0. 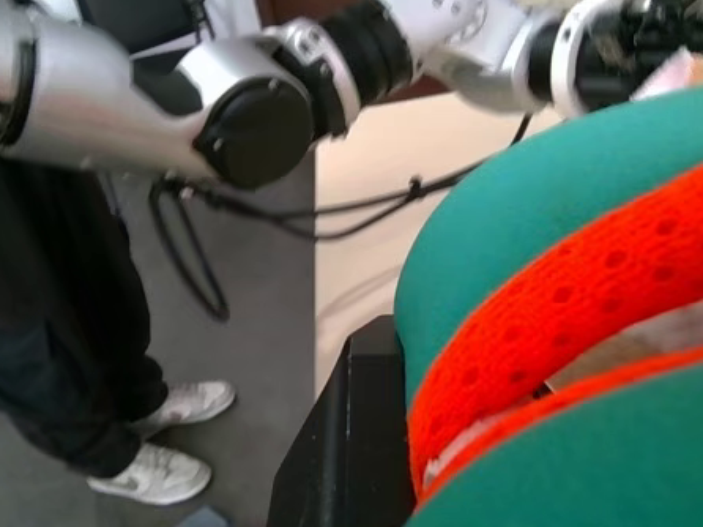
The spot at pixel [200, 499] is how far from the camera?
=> 1013 millimetres.
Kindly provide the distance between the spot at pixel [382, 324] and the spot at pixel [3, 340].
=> 909 millimetres.
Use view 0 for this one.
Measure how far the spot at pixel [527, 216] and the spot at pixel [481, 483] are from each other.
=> 26 millimetres.
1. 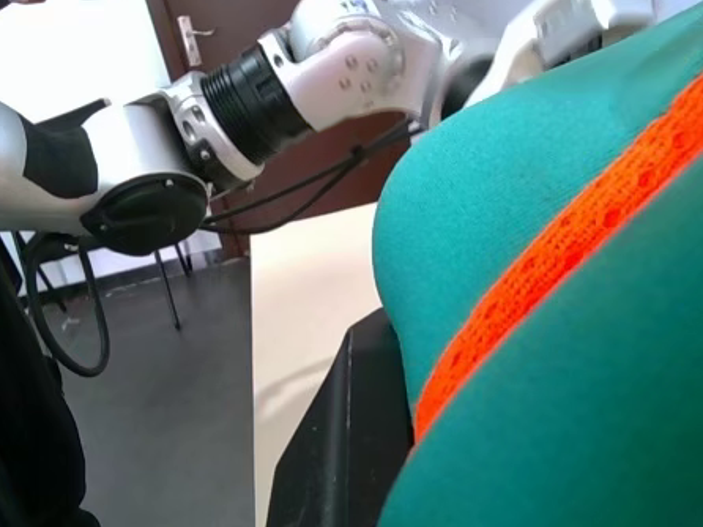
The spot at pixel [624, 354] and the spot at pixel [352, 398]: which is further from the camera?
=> The spot at pixel [352, 398].
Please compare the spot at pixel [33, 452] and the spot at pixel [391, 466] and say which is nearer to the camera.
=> The spot at pixel [391, 466].
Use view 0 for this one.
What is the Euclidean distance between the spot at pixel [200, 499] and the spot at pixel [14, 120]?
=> 881 millimetres.
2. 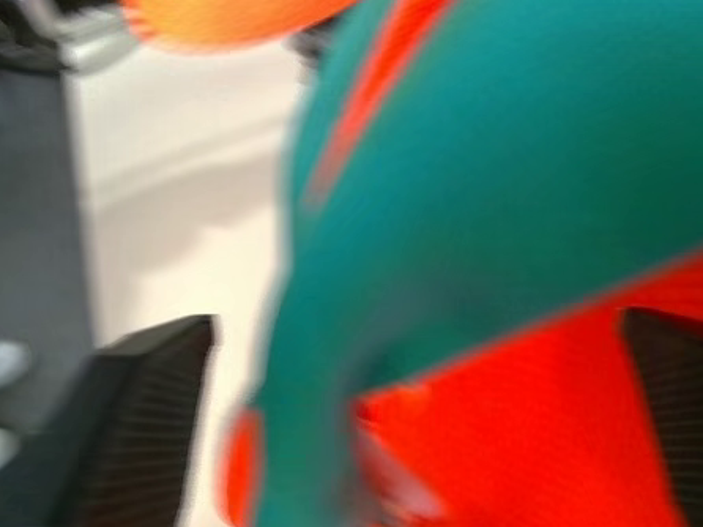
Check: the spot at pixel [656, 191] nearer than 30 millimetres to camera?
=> No.
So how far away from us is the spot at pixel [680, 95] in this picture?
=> 73 millimetres.
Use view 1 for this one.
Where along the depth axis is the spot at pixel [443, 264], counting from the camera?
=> 69 millimetres.
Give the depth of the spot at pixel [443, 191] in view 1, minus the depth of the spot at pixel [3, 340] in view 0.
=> -779 millimetres.
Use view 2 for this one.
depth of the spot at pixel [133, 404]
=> 71 millimetres.
